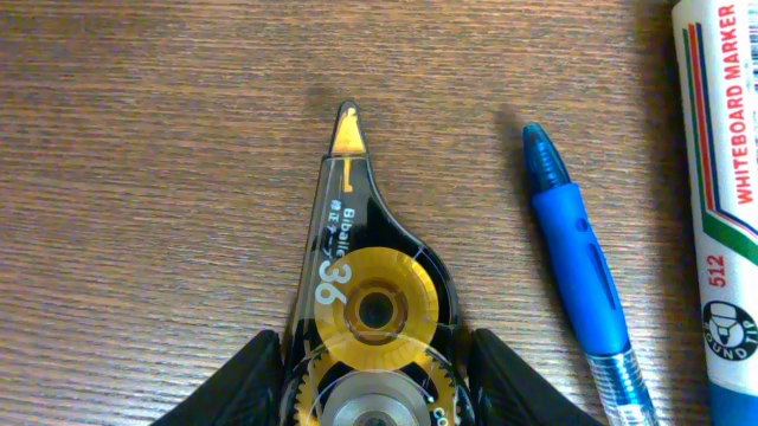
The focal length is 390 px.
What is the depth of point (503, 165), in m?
0.103
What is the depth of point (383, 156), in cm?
10.4
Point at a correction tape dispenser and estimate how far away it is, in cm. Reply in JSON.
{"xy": [354, 255], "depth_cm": 8.5}
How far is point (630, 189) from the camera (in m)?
0.101
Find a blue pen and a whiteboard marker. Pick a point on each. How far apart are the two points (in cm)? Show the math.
Blue pen: pixel (582, 272), depth: about 9.0 cm
Whiteboard marker: pixel (723, 176), depth: about 8.7 cm
Difference in the image plane: about 3.8 cm
Depth difference = 9.0 - 8.7 = 0.3 cm
Straight-line distance = sqrt(difference in the image plane^2 + depth difference^2) = sqrt(3.8^2 + 0.3^2) = 3.8 cm
